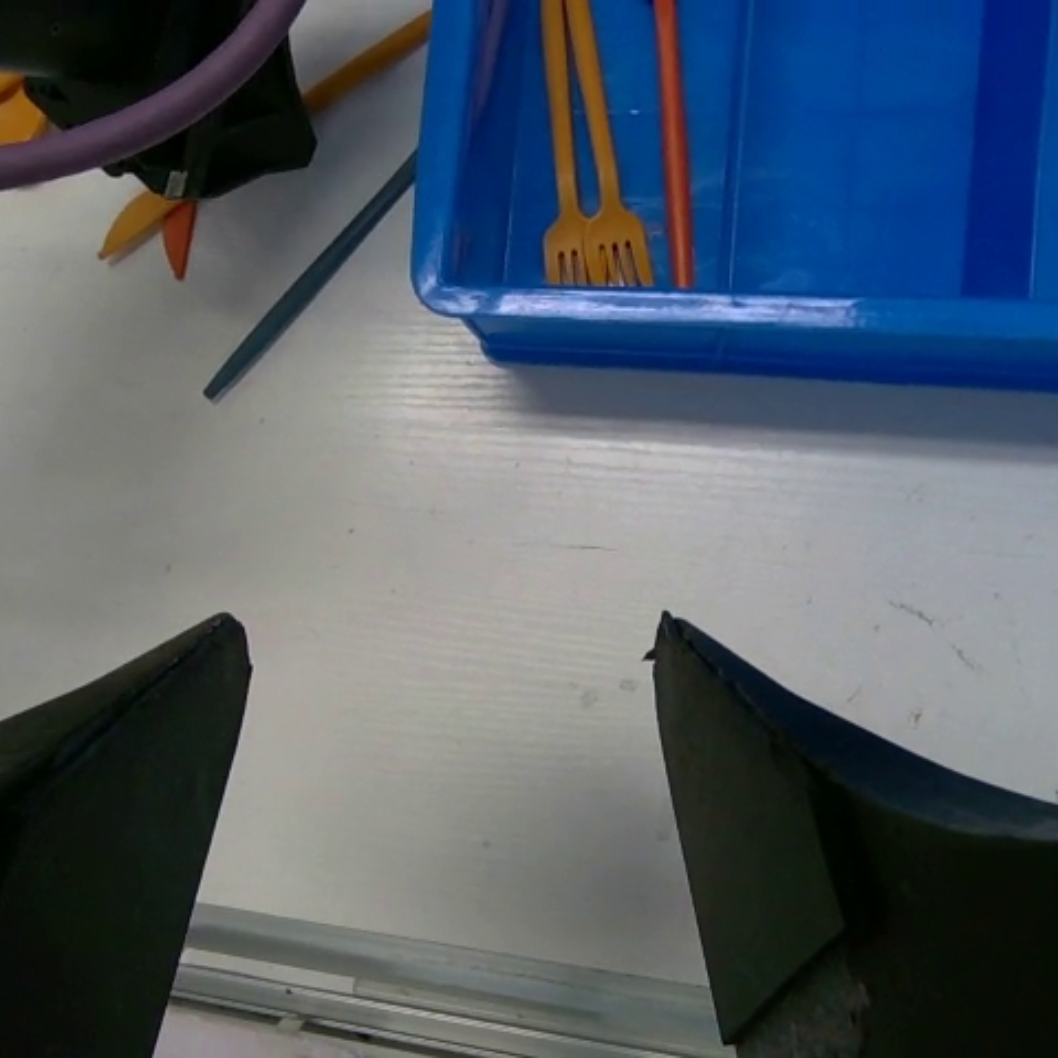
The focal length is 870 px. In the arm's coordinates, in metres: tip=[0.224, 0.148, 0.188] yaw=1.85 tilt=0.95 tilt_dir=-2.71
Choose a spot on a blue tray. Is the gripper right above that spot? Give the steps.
Blue tray: pixel (942, 186)
Where the gripper would land: (565, 610)
Gap right in the picture ≈ 0.132 m
Gap up in the picture ≈ 0.147 m
Picture right, in the arm's axes = (cos(yaw), sin(yaw)) = (cos(1.85), sin(1.85)) = (-0.276, 0.961)
Picture up, in the arm's axes = (-sin(yaw), cos(yaw)) = (-0.961, -0.276)
Move = gap right · picture right + gap up · picture up = 0.132 · (-0.276, 0.961) + 0.147 · (-0.961, -0.276) = (-0.178, 0.086) m
Goal = tip + move = (0.224, 0.148) + (-0.178, 0.086) = (0.046, 0.234) m
Length of the move = √((-0.178)² + 0.086²) = 0.198 m
Lined up (within 0.02 m)? 0.198 ≥ 0.02, so no
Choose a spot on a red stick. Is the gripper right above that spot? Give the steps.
Red stick: pixel (684, 243)
Where the gripper would land: (565, 610)
Gap right in the picture ≈ 0.044 m
Gap up in the picture ≈ 0.131 m
Picture right, in the arm's axes = (cos(yaw), sin(yaw)) = (cos(1.85), sin(1.85)) = (-0.276, 0.961)
Picture up, in the arm's axes = (-sin(yaw), cos(yaw)) = (-0.961, -0.276)
Move = gap right · picture right + gap up · picture up = 0.044 · (-0.276, 0.961) + 0.131 · (-0.961, -0.276) = (-0.138, 0.006) m
Goal = tip + move = (0.224, 0.148) + (-0.138, 0.006) = (0.086, 0.154) m
Length of the move = √((-0.138)² + 0.006²) = 0.138 m
Lined up (within 0.02 m)? 0.138 ≥ 0.02, so no
